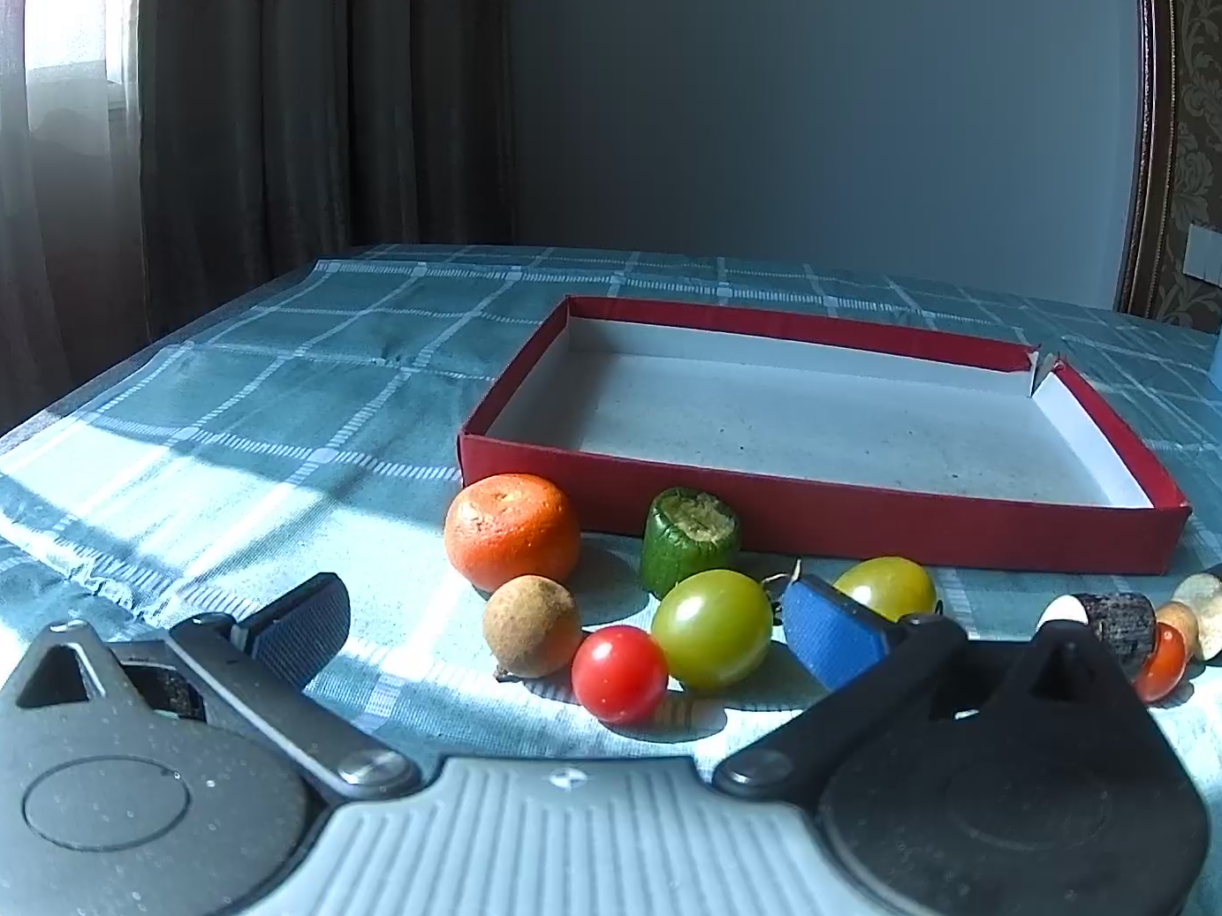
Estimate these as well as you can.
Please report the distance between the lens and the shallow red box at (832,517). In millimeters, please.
About 217 millimeters.
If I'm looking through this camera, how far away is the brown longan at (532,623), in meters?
Around 0.173 meters.
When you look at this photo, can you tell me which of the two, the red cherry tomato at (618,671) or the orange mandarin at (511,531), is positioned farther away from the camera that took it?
The orange mandarin is further.
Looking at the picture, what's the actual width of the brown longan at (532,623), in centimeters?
roughly 2.7 centimeters
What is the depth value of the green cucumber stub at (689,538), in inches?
About 8.0 inches from the camera.
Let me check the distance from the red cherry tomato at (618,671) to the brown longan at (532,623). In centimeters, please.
2.9 centimeters
